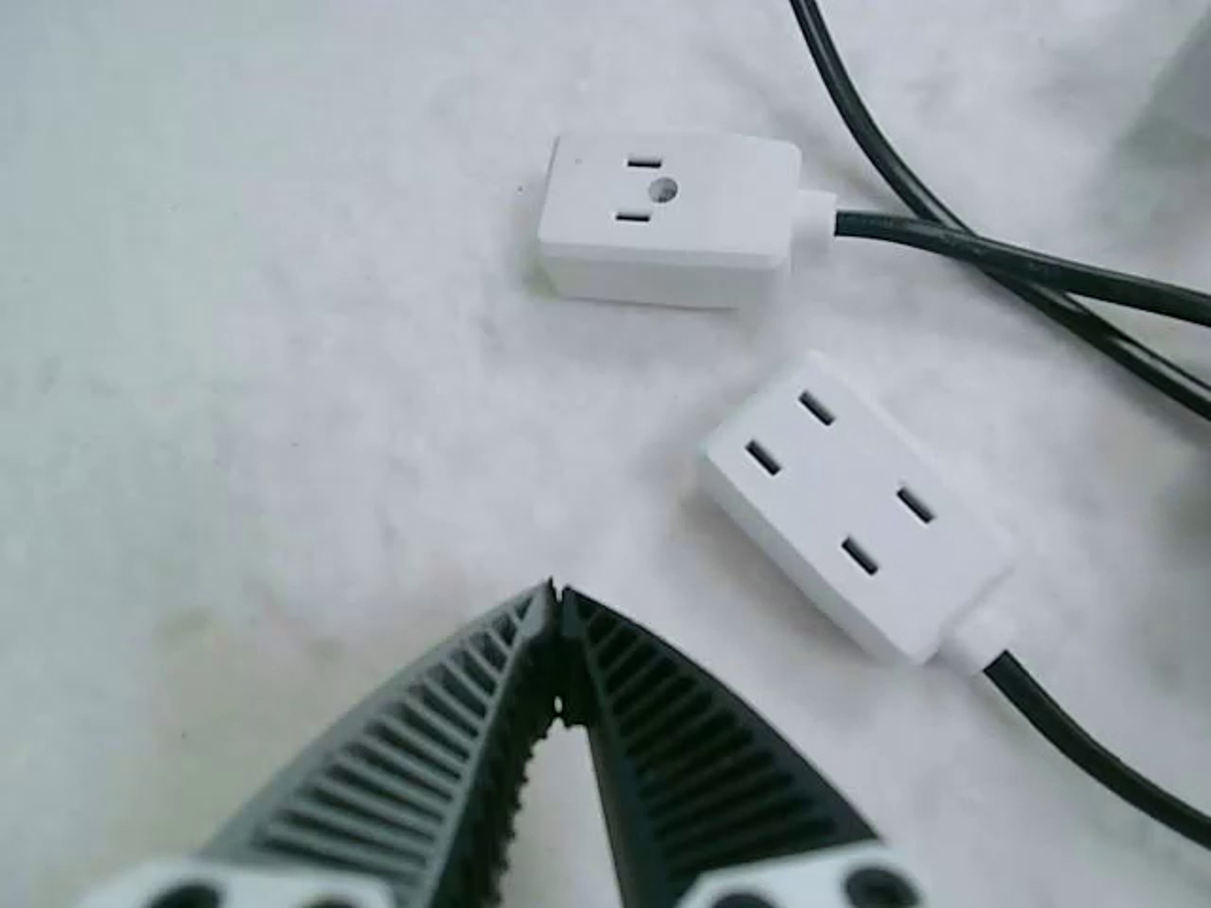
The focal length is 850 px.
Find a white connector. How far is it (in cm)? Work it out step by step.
Location: (808, 468)
Opposite edges: (749, 402), (992, 659)
Apparent size = √((992 − 749)² + (659 − 402)²) = 354 px
Real size ≈ 6.3 cm
Depth = focal length × real size / apparent size = 850 × 6.3 / 354 = 15.1 cm
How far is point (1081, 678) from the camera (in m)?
0.15
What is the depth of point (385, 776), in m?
0.09
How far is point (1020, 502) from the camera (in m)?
0.16
